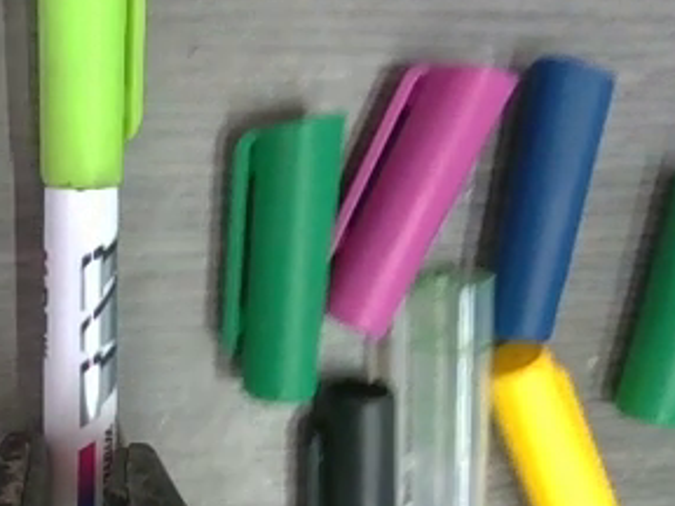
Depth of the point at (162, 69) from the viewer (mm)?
approximately 142 mm

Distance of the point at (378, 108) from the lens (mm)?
approximately 157 mm

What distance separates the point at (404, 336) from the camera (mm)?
approximately 159 mm

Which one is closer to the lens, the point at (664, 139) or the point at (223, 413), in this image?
the point at (223, 413)

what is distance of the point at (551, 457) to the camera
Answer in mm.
approximately 170 mm

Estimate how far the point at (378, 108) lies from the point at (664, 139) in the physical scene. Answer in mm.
approximately 50 mm

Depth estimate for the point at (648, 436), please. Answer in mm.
approximately 190 mm

